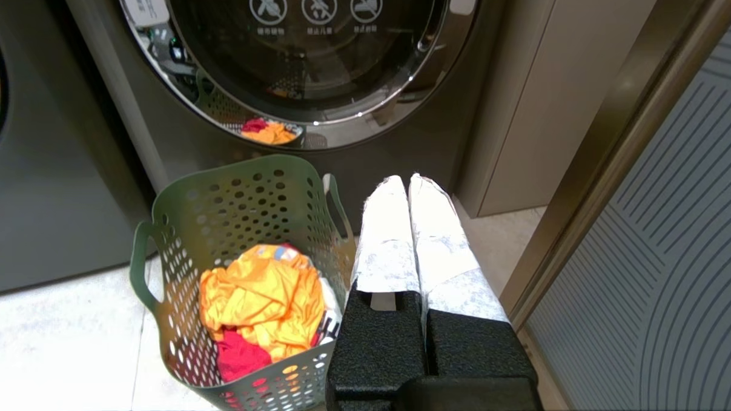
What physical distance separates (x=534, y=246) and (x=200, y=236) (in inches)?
22.70

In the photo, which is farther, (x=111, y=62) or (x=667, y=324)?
(x=111, y=62)

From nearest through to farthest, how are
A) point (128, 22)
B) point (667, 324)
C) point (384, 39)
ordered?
1. point (667, 324)
2. point (128, 22)
3. point (384, 39)

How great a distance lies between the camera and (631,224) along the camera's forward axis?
431 millimetres

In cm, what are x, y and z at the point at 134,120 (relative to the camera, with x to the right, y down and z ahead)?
(-37.0, -13.5, 62.3)

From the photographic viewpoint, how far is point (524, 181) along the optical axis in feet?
3.021

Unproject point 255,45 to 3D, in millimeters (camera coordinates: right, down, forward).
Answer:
(-162, -235, 573)

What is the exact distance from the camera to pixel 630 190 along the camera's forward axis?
1.399 ft

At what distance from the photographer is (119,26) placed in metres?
0.514

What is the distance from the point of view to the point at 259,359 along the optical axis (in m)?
0.642

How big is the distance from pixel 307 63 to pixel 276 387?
470 mm

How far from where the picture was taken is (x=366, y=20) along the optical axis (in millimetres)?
587

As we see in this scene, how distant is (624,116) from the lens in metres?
0.410

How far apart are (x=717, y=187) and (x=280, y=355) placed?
0.615m

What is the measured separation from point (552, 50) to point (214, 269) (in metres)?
0.750

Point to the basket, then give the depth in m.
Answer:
[227, 203], 0.710 m

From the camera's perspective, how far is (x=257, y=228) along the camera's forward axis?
0.771 meters

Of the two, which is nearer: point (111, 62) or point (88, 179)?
point (111, 62)
